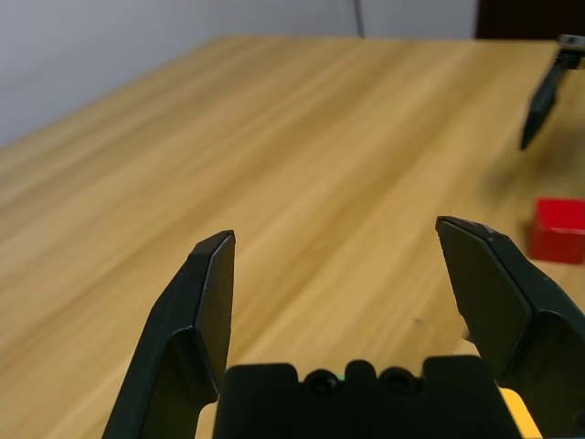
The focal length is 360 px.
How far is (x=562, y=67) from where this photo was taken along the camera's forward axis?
296 millimetres
